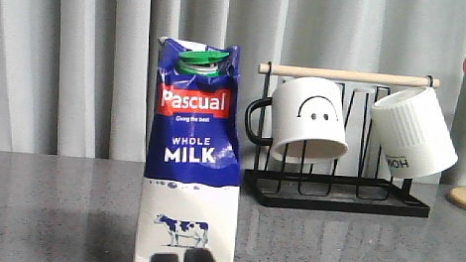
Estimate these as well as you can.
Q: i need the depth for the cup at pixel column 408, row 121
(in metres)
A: 0.600m
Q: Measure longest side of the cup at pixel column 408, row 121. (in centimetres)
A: 11.3cm
